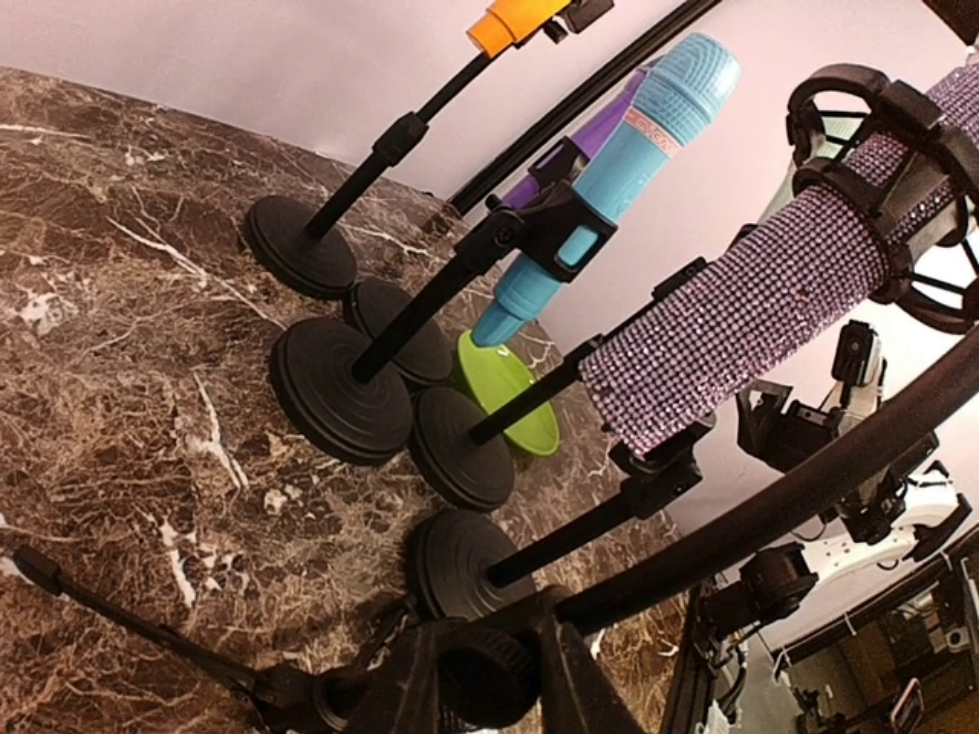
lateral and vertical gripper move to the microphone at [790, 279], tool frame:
right: 8.4 cm, up: 5.8 cm
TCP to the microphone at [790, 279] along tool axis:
6.4 cm
